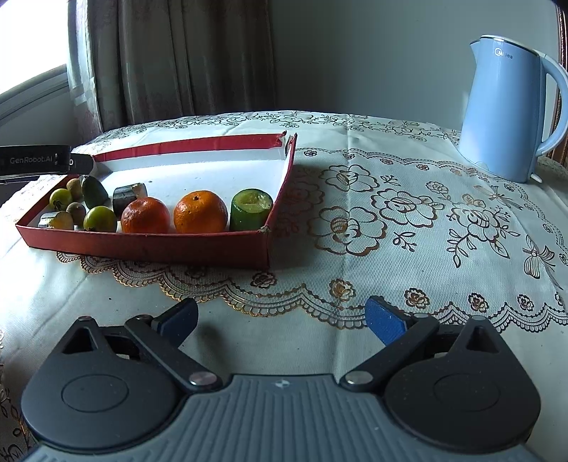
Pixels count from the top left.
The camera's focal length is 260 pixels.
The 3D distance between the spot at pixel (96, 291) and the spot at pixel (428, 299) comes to 0.246 m.
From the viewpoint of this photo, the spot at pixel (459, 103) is 0.708 m away.
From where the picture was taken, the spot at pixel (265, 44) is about 1.026 m away.
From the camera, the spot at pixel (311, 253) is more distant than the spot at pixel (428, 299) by 0.040 m.
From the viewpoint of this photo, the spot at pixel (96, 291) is 0.170 m away.
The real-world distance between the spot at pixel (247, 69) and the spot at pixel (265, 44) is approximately 0.169 m.
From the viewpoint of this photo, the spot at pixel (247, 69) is 1.038 m away.
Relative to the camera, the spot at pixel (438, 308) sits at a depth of 0.148 m.
